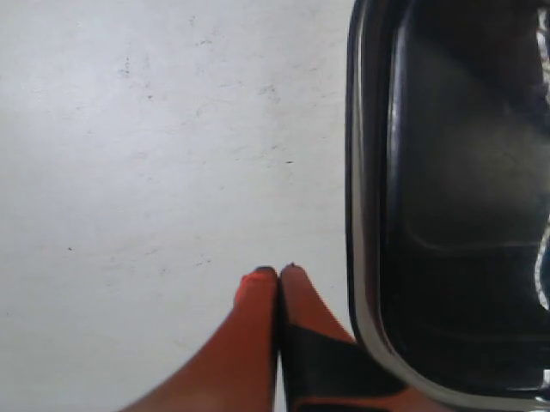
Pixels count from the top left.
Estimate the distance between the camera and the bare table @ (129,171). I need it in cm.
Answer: approx. 21.3 cm
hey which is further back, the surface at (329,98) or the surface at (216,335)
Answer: the surface at (329,98)
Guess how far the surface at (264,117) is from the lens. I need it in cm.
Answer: approx. 19.4 cm
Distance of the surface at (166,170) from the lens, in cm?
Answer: approx. 21.0 cm
